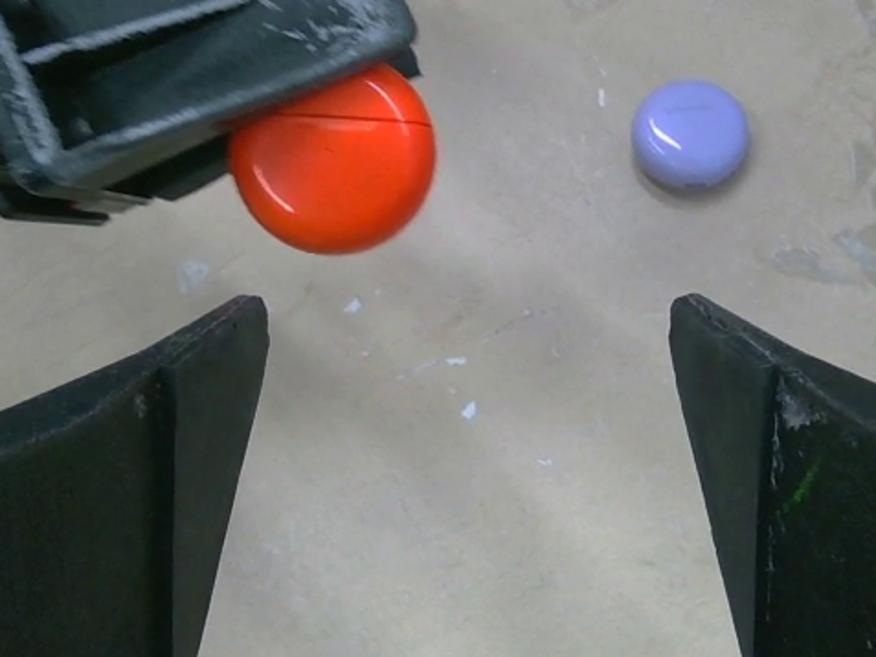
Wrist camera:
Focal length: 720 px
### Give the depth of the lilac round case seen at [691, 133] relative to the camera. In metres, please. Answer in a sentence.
The image puts the lilac round case seen at [691, 133] at a depth of 0.307 m.

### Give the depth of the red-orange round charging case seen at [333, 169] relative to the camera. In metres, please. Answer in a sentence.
The image puts the red-orange round charging case seen at [333, 169] at a depth of 0.165 m.

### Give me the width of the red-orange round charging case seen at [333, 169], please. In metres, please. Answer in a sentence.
The red-orange round charging case seen at [333, 169] is approximately 0.046 m in width.

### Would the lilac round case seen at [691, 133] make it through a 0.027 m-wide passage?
No.

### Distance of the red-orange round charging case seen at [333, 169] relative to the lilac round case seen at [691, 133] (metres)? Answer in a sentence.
The actual distance between the lilac round case seen at [691, 133] and the red-orange round charging case seen at [333, 169] is close to 0.192 m.

